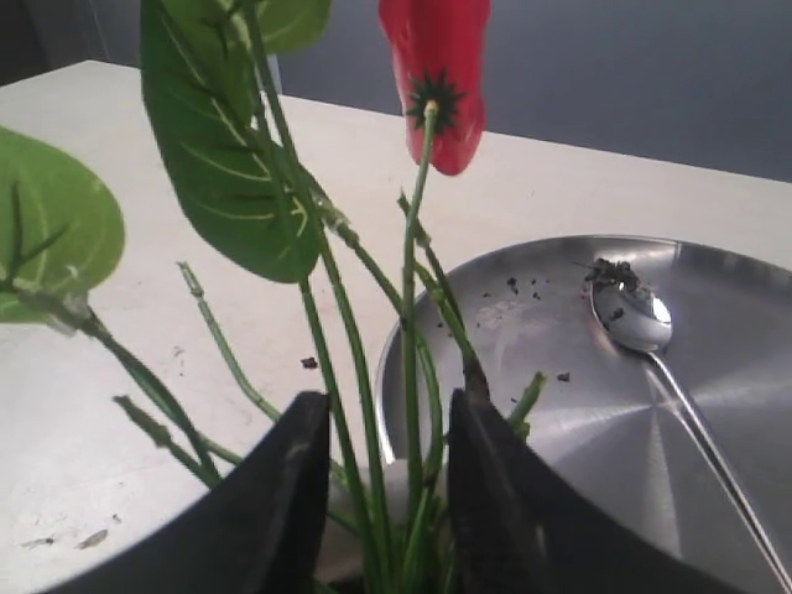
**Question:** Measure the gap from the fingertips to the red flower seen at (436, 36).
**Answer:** Approx. 15.8 centimeters

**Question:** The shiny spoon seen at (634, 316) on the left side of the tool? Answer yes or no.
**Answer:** No

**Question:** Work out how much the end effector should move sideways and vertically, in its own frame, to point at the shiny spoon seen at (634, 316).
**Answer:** Right by 13.1 centimeters, down by 6.5 centimeters

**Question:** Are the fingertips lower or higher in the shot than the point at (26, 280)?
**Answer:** Lower

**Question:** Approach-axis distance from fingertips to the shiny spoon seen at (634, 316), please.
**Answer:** Approx. 19.6 centimeters

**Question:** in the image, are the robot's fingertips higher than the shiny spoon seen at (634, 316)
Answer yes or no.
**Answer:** No

